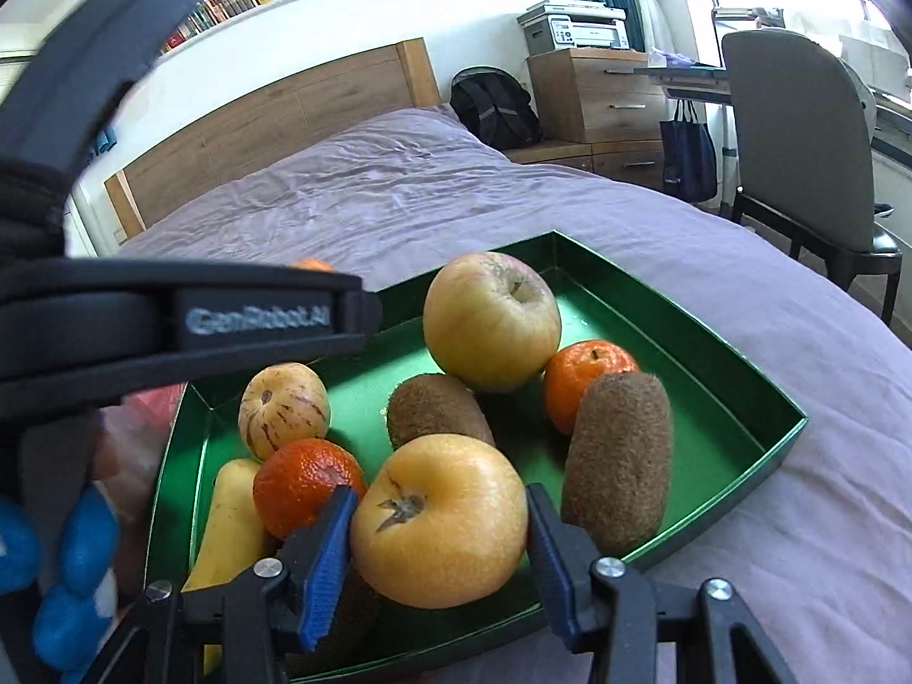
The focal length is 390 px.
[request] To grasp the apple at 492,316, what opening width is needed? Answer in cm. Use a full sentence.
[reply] Measured across, the apple at 492,316 comes to 6.3 centimeters.
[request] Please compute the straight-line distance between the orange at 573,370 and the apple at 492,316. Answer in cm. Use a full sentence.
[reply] The 3D distance between the orange at 573,370 and the apple at 492,316 comes to 4.0 centimeters.
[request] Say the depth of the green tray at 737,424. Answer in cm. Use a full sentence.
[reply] The green tray at 737,424 lies at roughly 14.2 centimeters from the camera.
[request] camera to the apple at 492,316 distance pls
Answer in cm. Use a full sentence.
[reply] The image puts the apple at 492,316 at a depth of 15.6 centimeters.
